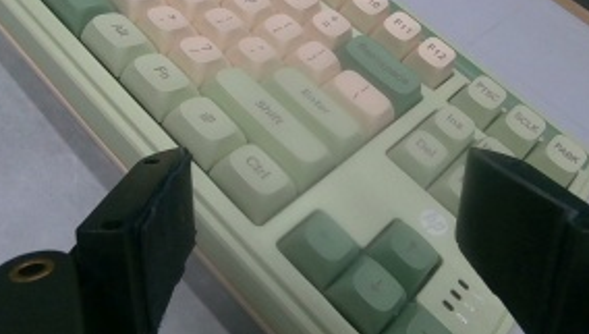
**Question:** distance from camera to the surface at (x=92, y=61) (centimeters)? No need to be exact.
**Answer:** 15

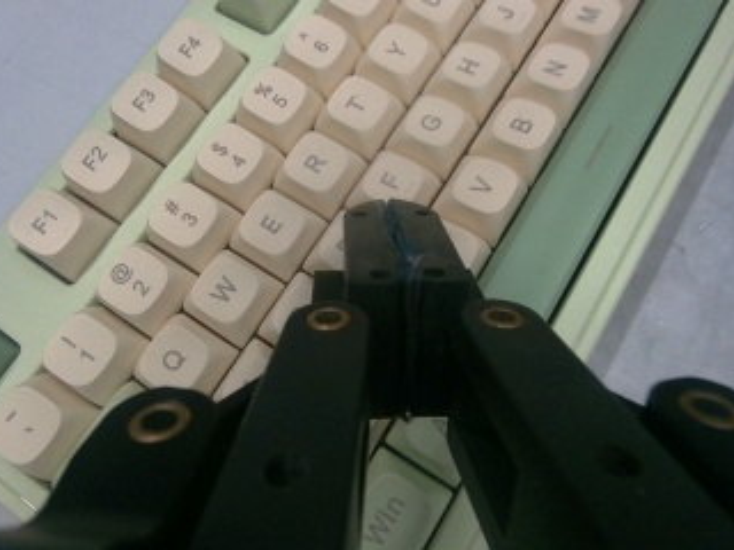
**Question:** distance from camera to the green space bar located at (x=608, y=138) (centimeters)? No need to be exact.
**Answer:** 12

